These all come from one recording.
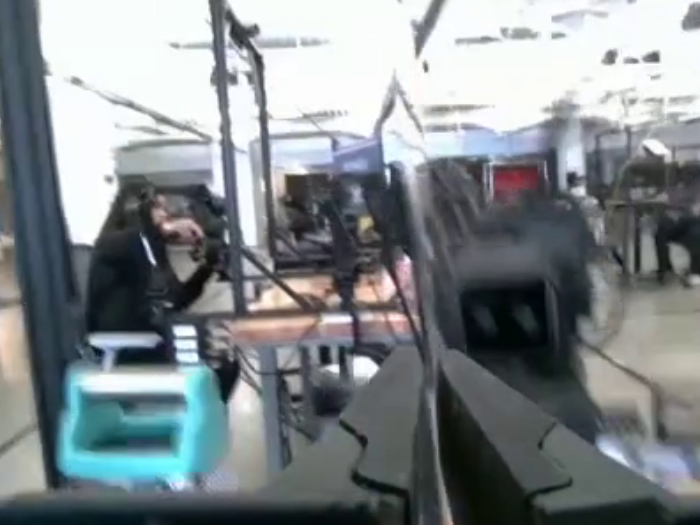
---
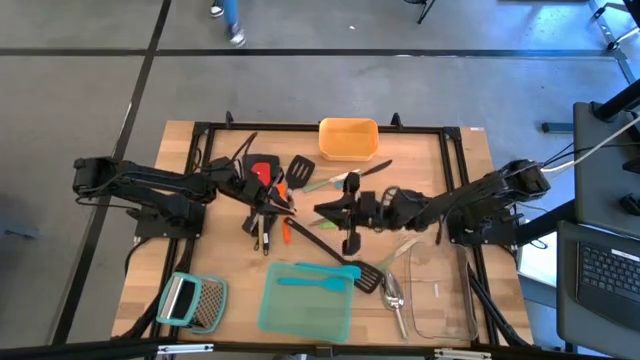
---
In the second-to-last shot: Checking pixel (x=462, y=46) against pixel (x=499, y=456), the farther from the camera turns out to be pixel (x=462, y=46).
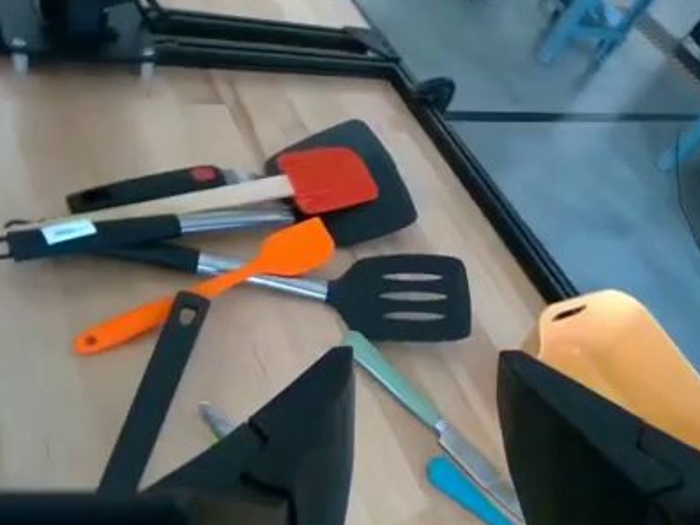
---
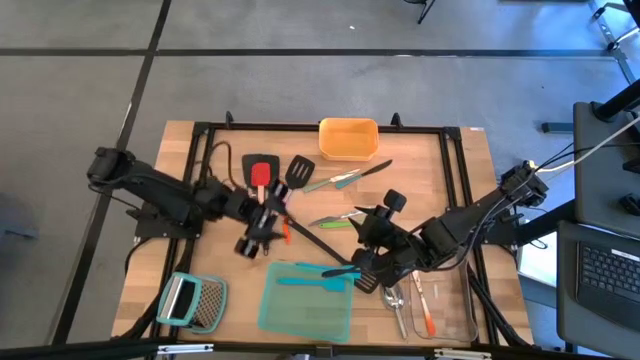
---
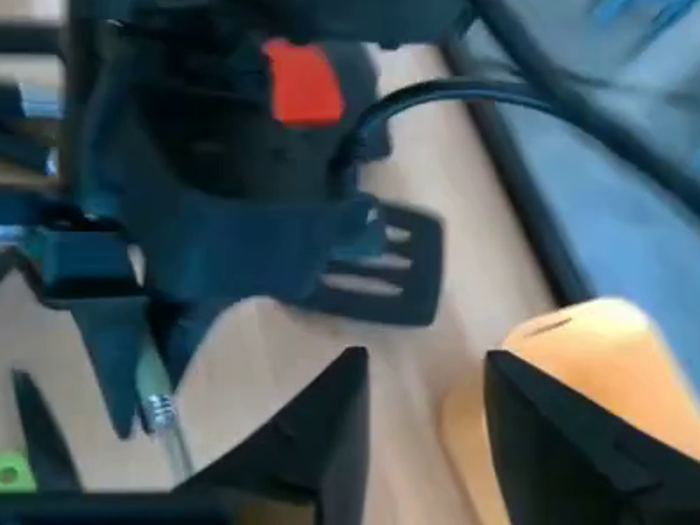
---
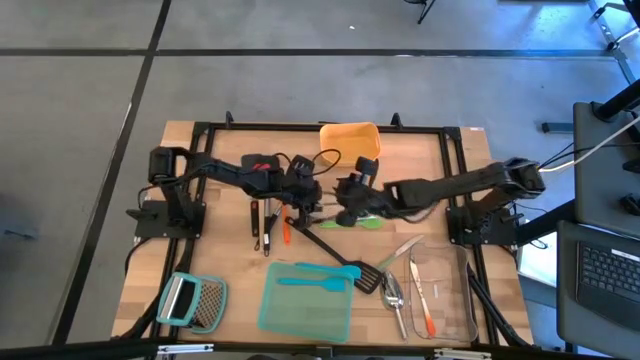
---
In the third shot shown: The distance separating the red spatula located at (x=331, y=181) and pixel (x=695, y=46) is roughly 4.19 m.
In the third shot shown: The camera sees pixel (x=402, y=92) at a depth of 0.73 m.
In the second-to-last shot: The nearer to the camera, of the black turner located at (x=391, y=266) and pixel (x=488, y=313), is the black turner located at (x=391, y=266).
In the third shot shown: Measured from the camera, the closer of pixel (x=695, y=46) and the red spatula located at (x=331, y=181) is the red spatula located at (x=331, y=181).
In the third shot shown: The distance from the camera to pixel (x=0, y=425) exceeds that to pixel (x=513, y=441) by 0.24 m.
